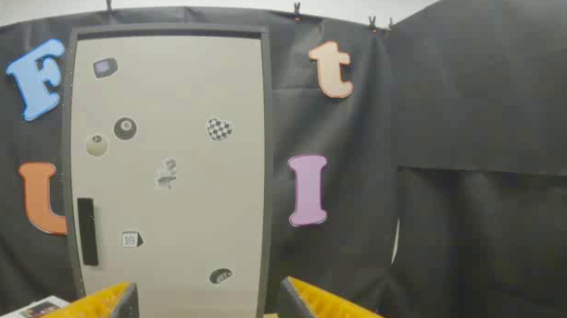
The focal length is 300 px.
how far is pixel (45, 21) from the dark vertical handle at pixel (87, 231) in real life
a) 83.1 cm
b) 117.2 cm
b
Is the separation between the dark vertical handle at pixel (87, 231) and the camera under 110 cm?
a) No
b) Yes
b
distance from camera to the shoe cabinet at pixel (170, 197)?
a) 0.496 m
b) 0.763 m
a
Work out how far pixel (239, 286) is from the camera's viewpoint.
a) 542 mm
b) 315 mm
a
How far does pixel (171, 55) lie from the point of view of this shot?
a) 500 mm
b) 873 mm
a
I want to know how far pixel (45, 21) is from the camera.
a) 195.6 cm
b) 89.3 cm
b
